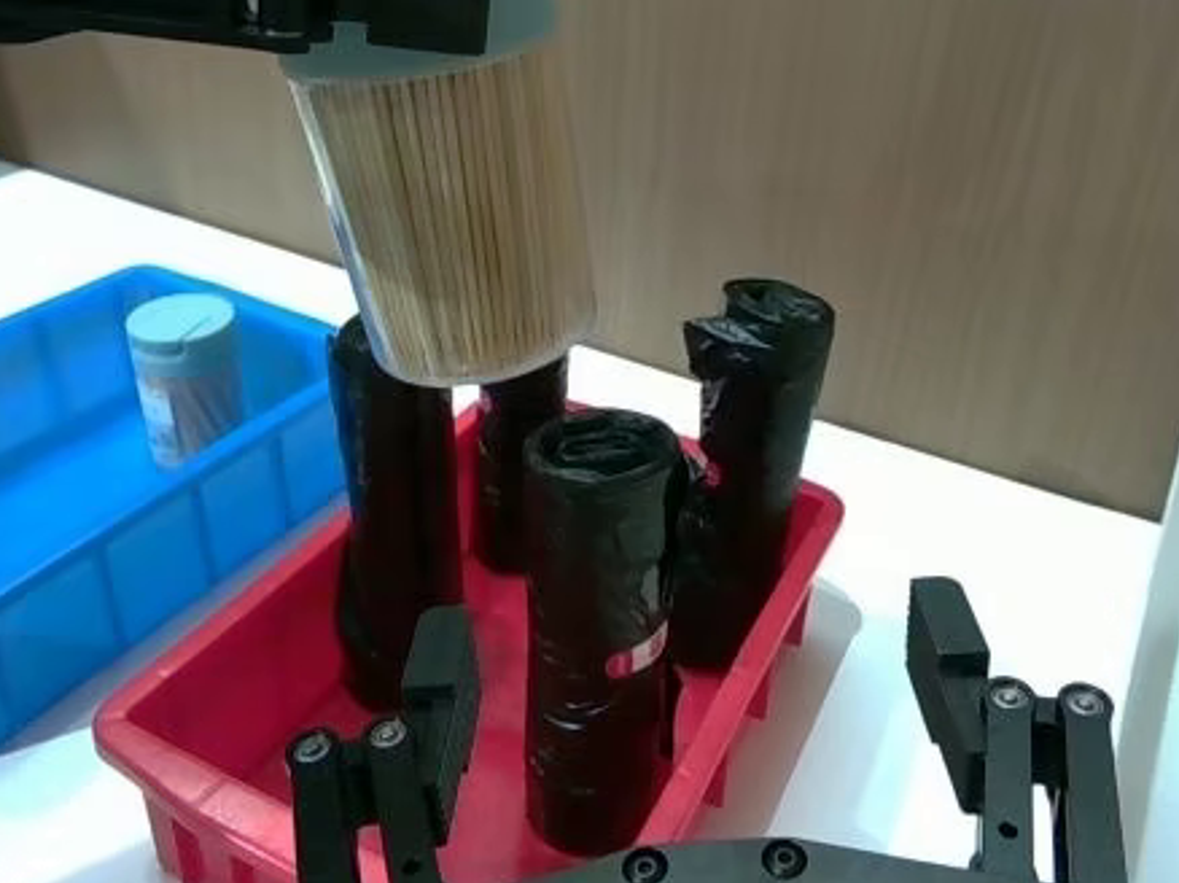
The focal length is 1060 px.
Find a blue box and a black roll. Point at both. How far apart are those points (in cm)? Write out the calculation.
Blue box: at (6, 539), depth ≈ 48.4 cm
Black roll: at (604, 467), depth ≈ 31.2 cm
Gap in the image plane ≈ 29.3 cm
Depth gap = 48.4 − 31.2 = 17.2 cm
Distance = √(gap in the image plane² + depth gap²) = √(29.3² + 17.2²) = 34.0 cm
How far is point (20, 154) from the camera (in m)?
0.877
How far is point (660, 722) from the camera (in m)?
0.365
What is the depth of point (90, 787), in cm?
37.8
